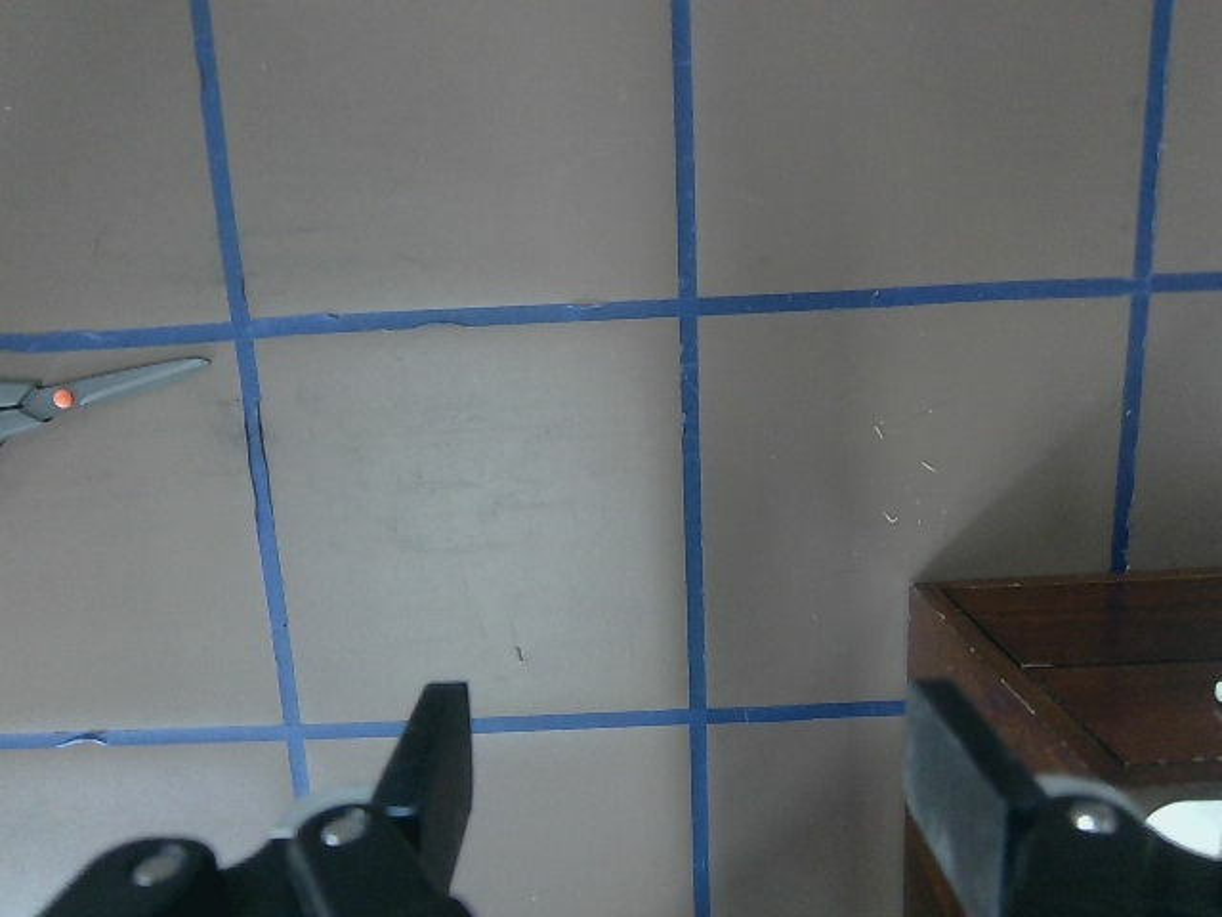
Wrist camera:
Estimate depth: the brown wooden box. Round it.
39 cm
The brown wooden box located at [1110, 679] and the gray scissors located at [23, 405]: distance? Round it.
57 cm
